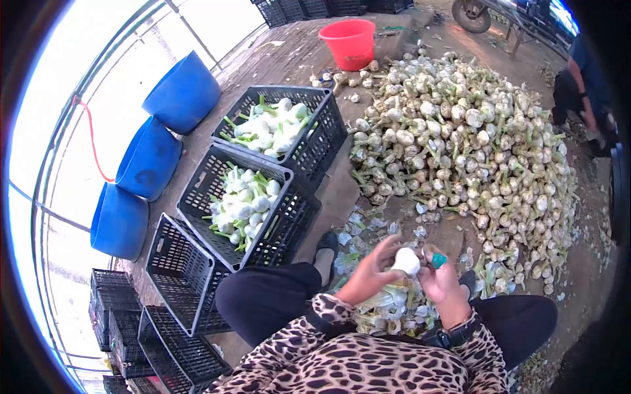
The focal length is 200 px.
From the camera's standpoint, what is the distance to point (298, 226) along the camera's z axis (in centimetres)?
61.7

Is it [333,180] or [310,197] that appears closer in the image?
[310,197]

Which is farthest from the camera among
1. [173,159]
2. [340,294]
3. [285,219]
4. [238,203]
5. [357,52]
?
[173,159]

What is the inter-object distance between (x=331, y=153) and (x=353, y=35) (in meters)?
0.65

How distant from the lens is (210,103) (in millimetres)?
1280

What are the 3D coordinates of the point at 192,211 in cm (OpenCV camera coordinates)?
(-47.9, 6.5, 67.2)

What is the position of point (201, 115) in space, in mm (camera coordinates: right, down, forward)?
(-908, -619, 1303)

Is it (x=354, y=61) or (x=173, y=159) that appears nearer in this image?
(x=354, y=61)

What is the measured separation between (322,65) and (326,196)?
2.736 ft

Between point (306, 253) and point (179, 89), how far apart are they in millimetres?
1367

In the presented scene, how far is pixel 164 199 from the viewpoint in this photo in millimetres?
1017

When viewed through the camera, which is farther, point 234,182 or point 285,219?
point 234,182

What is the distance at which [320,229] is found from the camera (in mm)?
728

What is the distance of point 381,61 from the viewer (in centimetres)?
87.9

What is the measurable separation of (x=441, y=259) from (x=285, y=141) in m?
0.52

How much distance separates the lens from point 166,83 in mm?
910

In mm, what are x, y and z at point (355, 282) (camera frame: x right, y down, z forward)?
(63, 146, 309)

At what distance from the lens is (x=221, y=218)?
64.9 cm

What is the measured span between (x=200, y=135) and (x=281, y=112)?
2.784 feet

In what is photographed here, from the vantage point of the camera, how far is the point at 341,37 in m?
0.75

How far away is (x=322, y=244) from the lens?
28.56 inches

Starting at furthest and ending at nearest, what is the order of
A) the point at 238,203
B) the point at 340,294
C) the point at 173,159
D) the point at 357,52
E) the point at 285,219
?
1. the point at 173,159
2. the point at 357,52
3. the point at 238,203
4. the point at 285,219
5. the point at 340,294

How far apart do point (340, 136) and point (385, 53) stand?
2.396 feet
